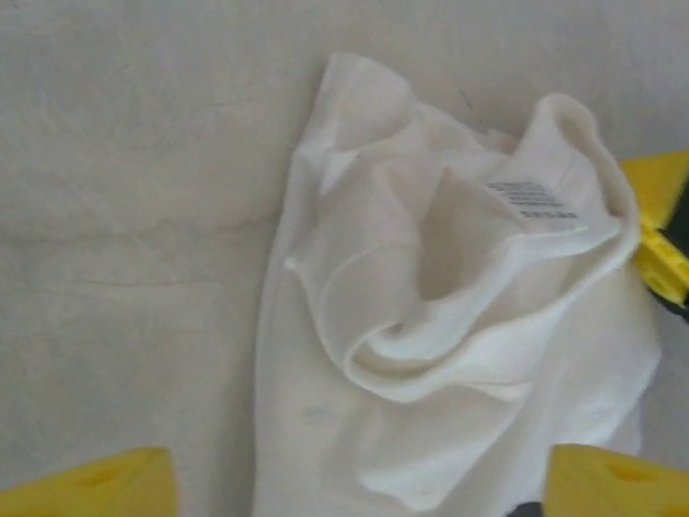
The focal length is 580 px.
Input: What's the camera depth reading for the surface at (520, 69)? Report lengths in cm. Leave out the unit.
Output: 25.1
Input: What's the distance between the surface at (162, 84) and the surface at (670, 419)? Report lengths in cm. Leave out the unit.
Output: 31.0
Input: Which one is more in the foreground, the surface at (143, 254) or the surface at (670, 419)?
Output: surface at (143, 254)
Input: which of the surface at (75, 28) and the surface at (525, 157) does the camera see from farther away
Output: surface at (525, 157)
